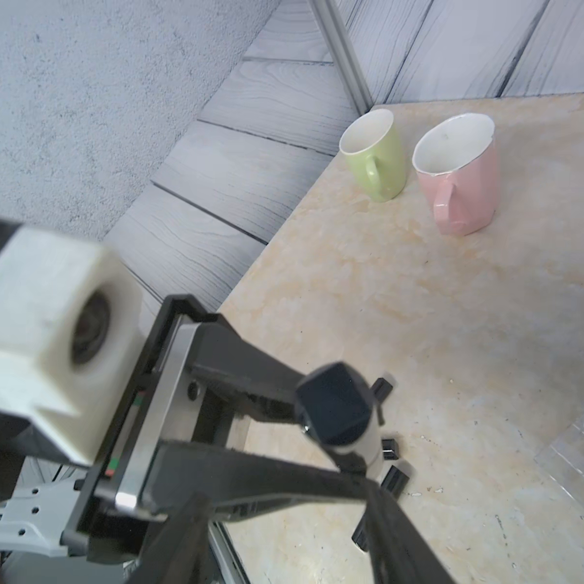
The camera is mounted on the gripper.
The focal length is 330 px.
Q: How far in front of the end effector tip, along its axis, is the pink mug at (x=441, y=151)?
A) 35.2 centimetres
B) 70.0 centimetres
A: A)
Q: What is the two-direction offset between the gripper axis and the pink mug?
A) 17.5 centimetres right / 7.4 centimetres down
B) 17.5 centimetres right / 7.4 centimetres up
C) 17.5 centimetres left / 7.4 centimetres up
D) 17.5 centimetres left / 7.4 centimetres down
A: B)
